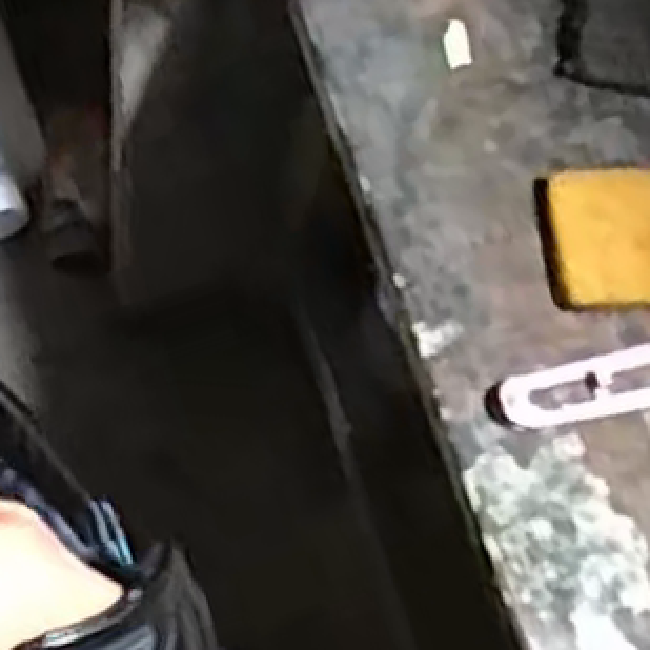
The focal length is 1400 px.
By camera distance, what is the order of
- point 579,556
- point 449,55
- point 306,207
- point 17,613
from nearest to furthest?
1. point 17,613
2. point 579,556
3. point 449,55
4. point 306,207

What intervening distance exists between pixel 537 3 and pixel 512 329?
0.436ft

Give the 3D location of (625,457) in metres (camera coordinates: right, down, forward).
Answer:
(0.102, 0.046, 0.491)

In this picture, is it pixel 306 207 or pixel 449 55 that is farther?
pixel 306 207

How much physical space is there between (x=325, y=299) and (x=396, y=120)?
0.349 meters

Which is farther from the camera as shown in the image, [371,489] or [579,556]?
[371,489]

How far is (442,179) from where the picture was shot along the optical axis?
52.1 centimetres

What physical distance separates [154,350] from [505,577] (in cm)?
46.2

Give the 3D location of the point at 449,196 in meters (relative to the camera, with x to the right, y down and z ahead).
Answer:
(0.044, -0.046, 0.520)

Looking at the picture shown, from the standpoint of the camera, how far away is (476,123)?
531 millimetres

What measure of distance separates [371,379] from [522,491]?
38.9 centimetres

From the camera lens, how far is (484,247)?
51.3 centimetres

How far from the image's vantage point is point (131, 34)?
63.1 centimetres

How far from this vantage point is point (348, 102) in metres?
0.523

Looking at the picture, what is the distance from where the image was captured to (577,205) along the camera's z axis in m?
0.510

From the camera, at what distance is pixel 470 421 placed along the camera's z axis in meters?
0.487

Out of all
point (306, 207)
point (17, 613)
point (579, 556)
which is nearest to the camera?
point (17, 613)

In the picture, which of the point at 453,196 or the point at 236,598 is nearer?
the point at 453,196

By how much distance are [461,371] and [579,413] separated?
4.2 cm

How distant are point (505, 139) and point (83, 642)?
12.71 inches

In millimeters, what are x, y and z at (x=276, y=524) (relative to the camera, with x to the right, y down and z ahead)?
(-31, 127, 887)

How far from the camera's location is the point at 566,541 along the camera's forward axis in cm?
47.7

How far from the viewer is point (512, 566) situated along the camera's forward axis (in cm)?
47.1
